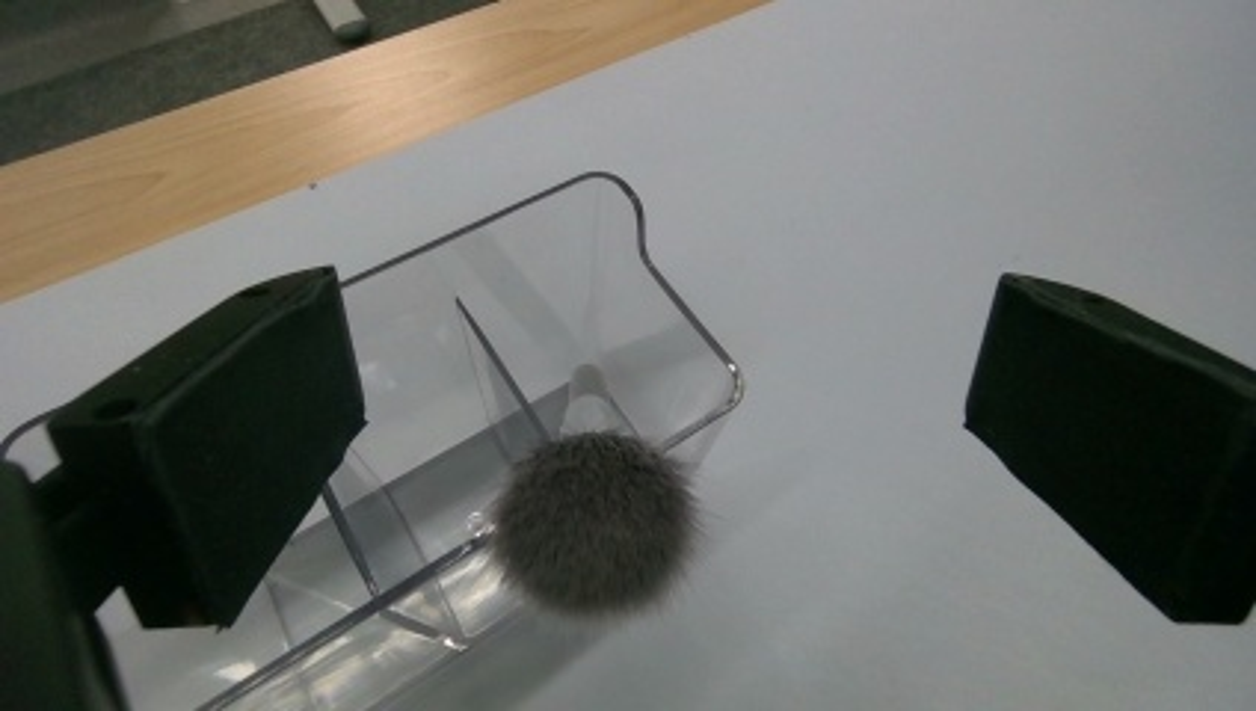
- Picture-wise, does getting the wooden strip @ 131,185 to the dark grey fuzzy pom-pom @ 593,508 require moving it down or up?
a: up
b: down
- b: down
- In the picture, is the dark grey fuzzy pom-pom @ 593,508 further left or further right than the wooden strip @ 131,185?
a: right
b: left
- a: right
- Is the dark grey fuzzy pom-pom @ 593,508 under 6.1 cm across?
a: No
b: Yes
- b: Yes
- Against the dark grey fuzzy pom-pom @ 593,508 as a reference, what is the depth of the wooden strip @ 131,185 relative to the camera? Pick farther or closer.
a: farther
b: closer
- a: farther
